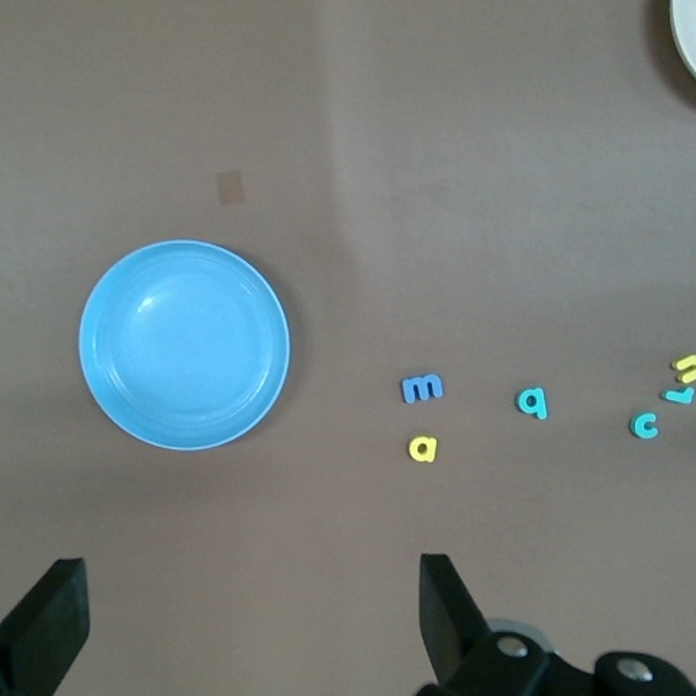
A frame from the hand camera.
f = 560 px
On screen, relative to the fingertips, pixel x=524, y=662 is lower.
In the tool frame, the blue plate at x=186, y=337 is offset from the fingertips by 9 cm to the left, 5 cm up and 39 cm forward.
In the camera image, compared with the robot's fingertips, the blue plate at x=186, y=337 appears higher.
